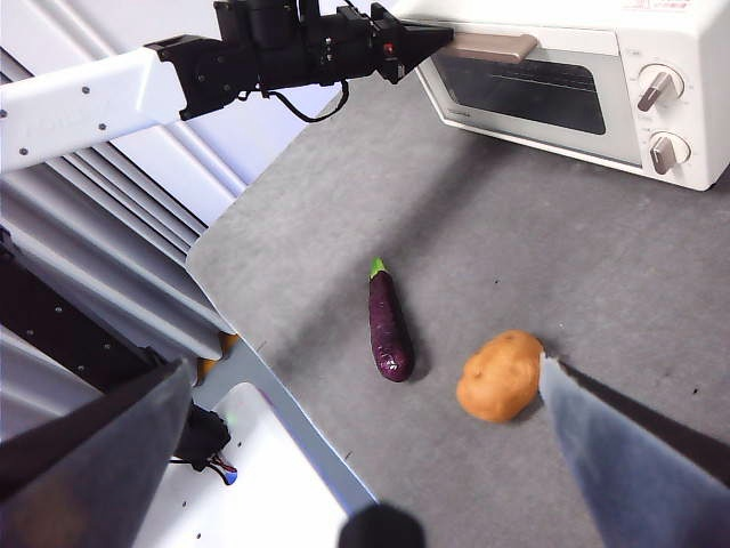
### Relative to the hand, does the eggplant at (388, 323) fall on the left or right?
That's right.

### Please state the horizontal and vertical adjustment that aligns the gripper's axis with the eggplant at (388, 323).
It's 1.7 cm to the right and 18.9 cm down.

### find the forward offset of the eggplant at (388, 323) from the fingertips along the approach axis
39.8 cm.

